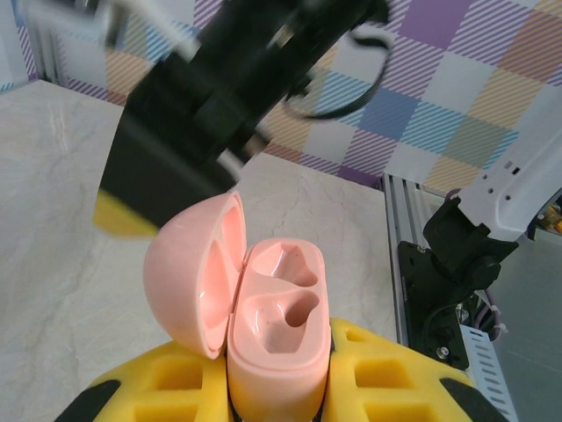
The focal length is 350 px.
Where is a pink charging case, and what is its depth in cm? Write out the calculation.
Pixel: (260, 299)
Edge pixels: (177, 215), (324, 385)
Apparent size = √((324 - 177)² + (385 - 215)²) = 225 px
True size ≈ 4.4 cm
Depth = focal length × true size / apparent size = 350 × 4.4 / 225 = 6.8 cm
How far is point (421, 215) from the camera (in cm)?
63.5
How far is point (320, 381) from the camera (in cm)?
6.1
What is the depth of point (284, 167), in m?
0.645
